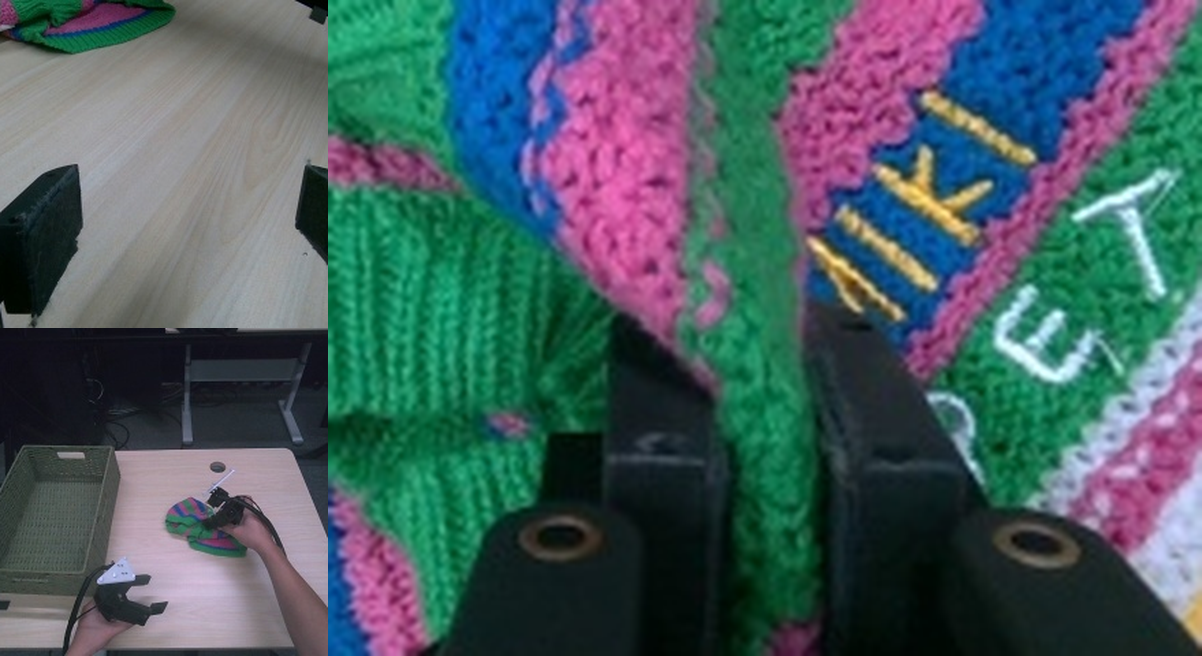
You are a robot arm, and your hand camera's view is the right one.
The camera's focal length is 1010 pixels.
how far is it pixel 1046,160 to pixel 883,280
Answer in metres. No need to be exact. Answer in JSON. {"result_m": 0.02}
Can you see whether pixel 892,648 or the sweater seen at 767,44 is farther from the camera? Answer in JSON. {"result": "sweater seen at 767,44"}
What depth would a depth sensor at the camera report for pixel 901,211? Answer in metres. No need to be exact. Answer in JSON. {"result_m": 0.10}
Pixel 1046,160 is how far from the camera? Answer in metres. No need to be exact. Answer in JSON. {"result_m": 0.10}
If you stretched a string from pixel 901,211 straight to the sweater seen at 767,44, how long would it be? Answer in metres. No need to be exact. Answer in JSON. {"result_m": 0.02}
